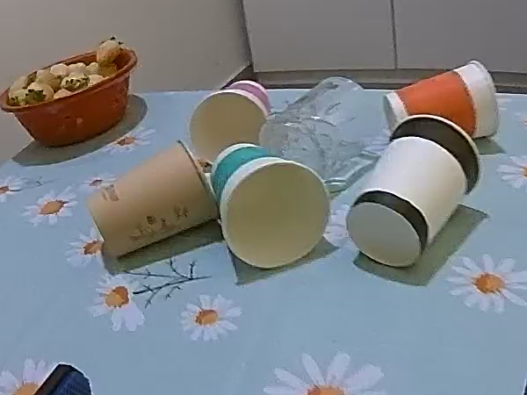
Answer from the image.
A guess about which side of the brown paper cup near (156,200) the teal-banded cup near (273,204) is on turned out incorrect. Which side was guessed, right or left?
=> left
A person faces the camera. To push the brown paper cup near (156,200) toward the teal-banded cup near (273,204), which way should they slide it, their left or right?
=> left
